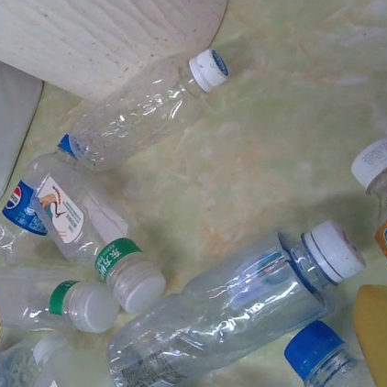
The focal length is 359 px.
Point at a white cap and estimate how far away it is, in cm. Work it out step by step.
Position in the image: (333, 250)
Edge pixels: (318, 263), (349, 240)
Size in the image = √((349 − 318)² + (263 − 240)²) = 39 px
Physical size ≈ 2.0 cm
Distance from the camera = focal length × physical size / size in the image = 359 × 2.0 / 39 = 18.4 cm
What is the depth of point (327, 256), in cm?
19.0
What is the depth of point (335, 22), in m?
0.274
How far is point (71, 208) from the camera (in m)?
0.316
